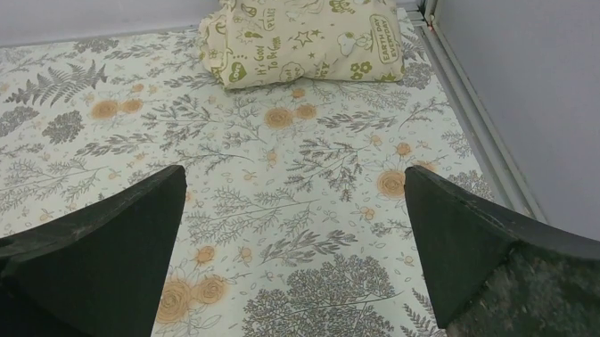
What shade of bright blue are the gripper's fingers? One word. Black
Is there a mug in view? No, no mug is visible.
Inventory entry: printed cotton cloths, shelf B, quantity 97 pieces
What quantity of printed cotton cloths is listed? The entry lists 97 pieces.
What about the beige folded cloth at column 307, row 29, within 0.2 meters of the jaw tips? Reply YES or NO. NO
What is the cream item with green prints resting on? It is resting on a surface with a floral and leaf pattern.
